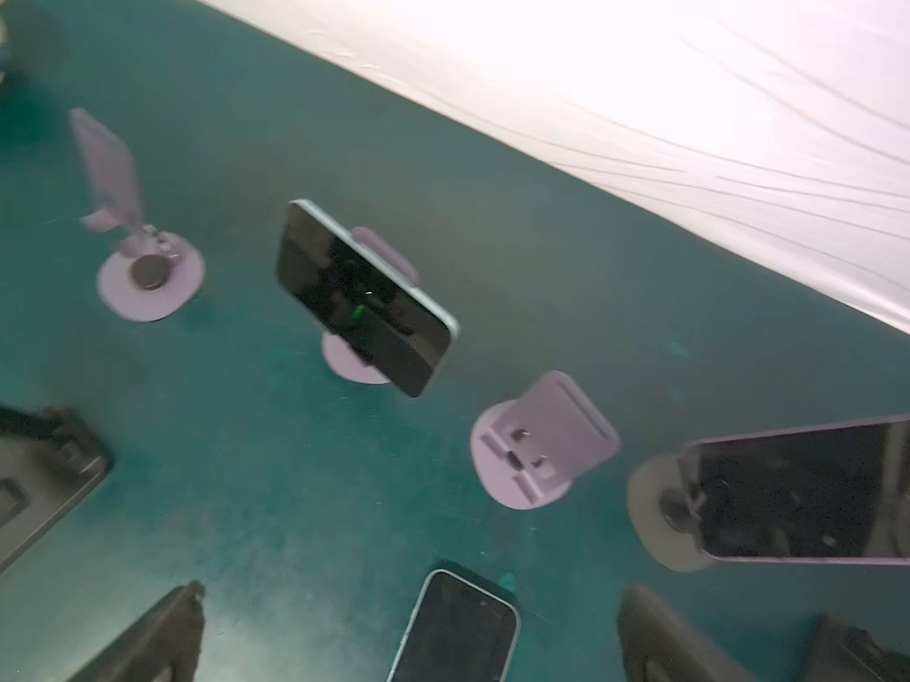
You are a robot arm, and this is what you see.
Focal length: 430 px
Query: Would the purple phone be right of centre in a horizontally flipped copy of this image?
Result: No
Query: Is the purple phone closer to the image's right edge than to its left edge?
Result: Yes
